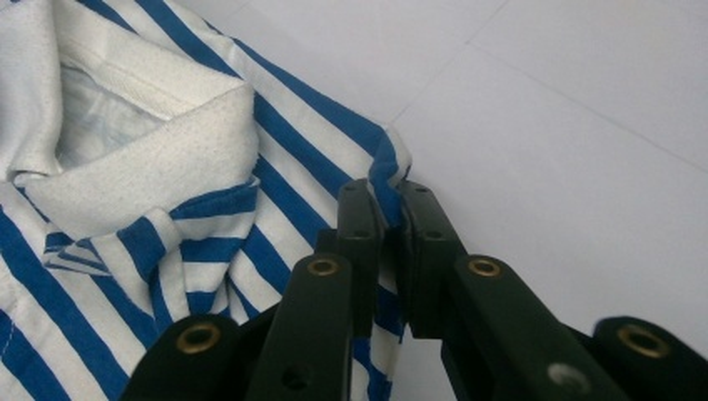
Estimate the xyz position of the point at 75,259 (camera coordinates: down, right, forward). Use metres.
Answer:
(0.020, -0.091, 0.119)

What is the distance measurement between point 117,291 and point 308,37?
6.12 inches

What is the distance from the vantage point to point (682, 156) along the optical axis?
17.0cm

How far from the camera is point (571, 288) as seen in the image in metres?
0.145

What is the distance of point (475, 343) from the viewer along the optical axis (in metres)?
0.061

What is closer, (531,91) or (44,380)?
(44,380)

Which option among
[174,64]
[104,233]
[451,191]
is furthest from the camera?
[451,191]

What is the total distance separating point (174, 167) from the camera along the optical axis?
10.8 centimetres

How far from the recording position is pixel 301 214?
138 millimetres

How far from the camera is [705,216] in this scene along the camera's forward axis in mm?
158

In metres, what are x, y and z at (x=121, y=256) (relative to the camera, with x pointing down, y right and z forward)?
(0.016, -0.068, 0.105)

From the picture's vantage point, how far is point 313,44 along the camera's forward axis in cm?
20.0

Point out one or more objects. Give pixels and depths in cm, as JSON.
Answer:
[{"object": "collar", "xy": [142, 151], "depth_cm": 10.6}]

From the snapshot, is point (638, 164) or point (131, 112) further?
point (638, 164)

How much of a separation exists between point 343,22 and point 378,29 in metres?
0.021

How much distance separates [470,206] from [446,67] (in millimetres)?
81

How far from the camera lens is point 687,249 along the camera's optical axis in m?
0.152

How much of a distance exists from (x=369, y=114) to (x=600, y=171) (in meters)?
0.111
